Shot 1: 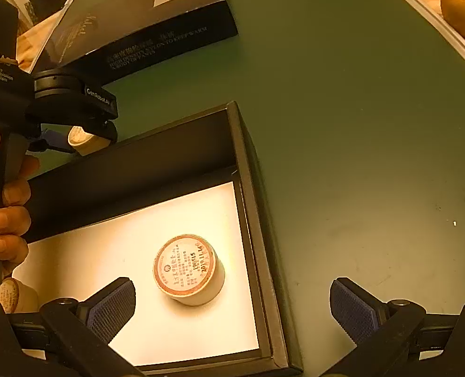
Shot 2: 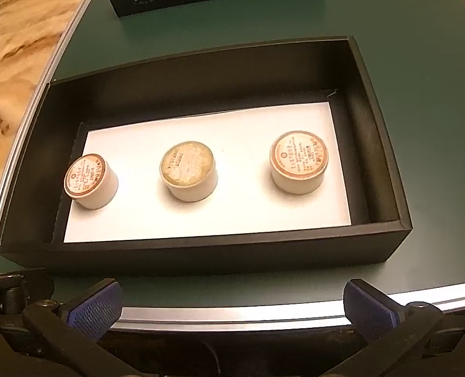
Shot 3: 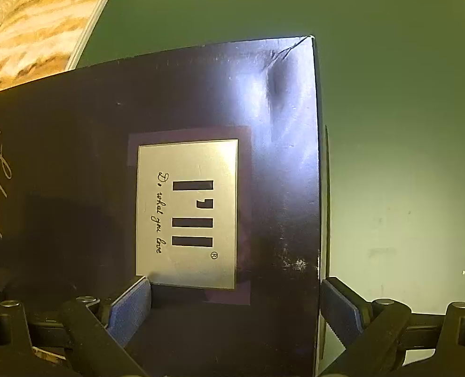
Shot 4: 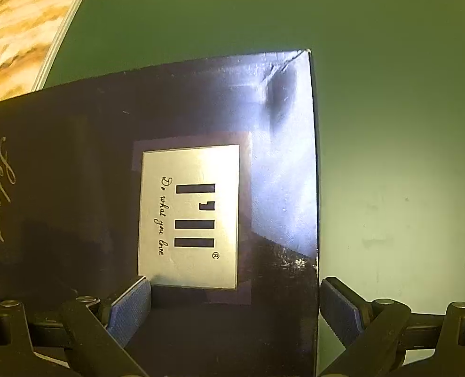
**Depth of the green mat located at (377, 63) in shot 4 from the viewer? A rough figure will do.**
About 0.29 m from the camera.

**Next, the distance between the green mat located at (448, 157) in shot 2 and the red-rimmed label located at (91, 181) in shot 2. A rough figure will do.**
Roughly 0.28 m in a straight line.

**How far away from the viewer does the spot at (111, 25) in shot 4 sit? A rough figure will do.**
It's roughly 0.40 m from the lens.

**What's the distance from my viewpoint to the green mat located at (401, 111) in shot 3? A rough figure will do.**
It's roughly 0.30 m from the lens.

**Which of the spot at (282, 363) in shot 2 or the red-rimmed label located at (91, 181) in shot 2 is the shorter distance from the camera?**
I'd say the spot at (282, 363) in shot 2.

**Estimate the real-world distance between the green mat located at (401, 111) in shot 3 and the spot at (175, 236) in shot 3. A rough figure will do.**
That's roughly 0.26 m.

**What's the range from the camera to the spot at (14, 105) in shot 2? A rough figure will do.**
I'd say 0.39 m.

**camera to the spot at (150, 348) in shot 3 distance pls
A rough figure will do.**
0.14 m, roughly.

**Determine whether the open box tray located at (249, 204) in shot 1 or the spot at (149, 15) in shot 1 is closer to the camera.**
It's the open box tray located at (249, 204) in shot 1.

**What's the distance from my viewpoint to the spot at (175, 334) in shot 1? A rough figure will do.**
0.20 m, roughly.

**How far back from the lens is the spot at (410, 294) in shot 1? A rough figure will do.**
That's 0.18 m.

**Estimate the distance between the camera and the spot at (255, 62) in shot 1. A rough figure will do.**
The spot at (255, 62) in shot 1 sits about 0.33 m away.

